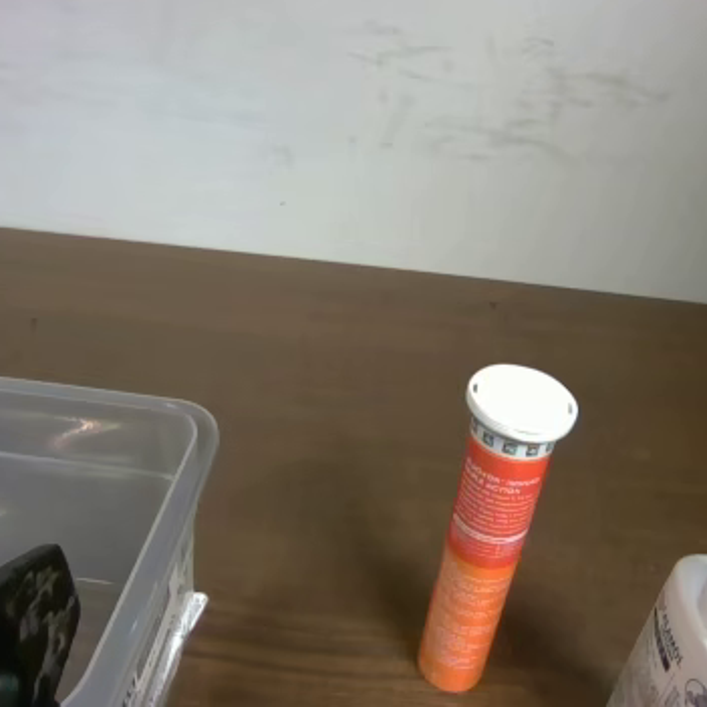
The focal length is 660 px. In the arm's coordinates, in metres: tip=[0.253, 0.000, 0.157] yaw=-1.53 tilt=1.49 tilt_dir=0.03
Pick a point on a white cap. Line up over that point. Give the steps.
White cap: at (522, 401)
Going straight down, the gripper lands: below the image
Offset right in the image ≈ 0.045 m
Offset up in the image ≈ 0.104 m
Image right, in the arm's axes = (cos(yaw), sin(yaw)) = (cos(-1.53), sin(-1.53)) = (0.041, -0.999)
Image up, in the arm's axes = (-sin(yaw), cos(yaw)) = (0.999, 0.041)
Move = offset right × image right + offset up × image up = 0.045 × (0.041, -0.999) + 0.104 × (0.999, 0.041) = (0.106, -0.041) m
New position = tip + move = (0.253, 0.000) + (0.106, -0.041) = (0.359, -0.041) m
Length of the move = √(0.106² + (-0.041)²) = 0.114 m
Lined up before moving (within 0.02 m)? 0.114 ≥ 0.02, so no
